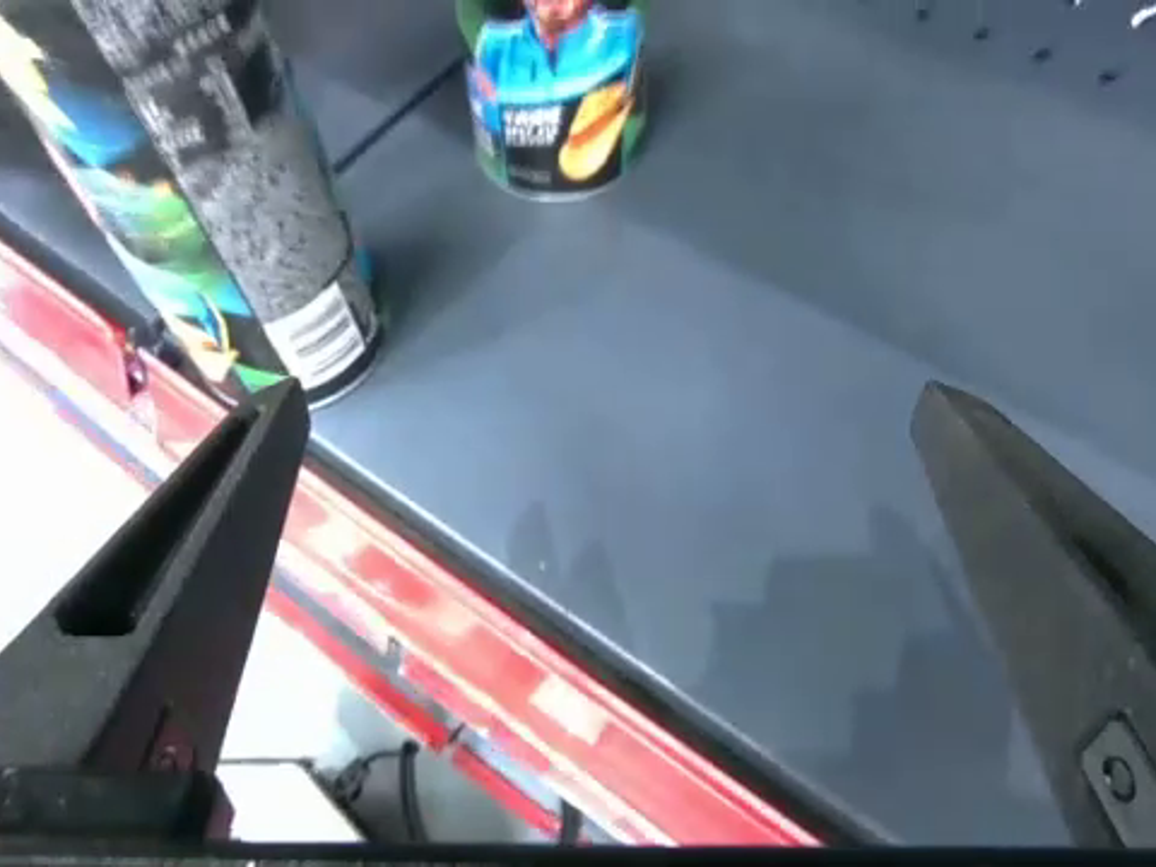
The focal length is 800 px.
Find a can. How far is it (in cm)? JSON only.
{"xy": [557, 75], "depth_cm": 24.8}
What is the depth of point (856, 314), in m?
0.27
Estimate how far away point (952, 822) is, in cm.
19.1
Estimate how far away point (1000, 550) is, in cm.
10.1
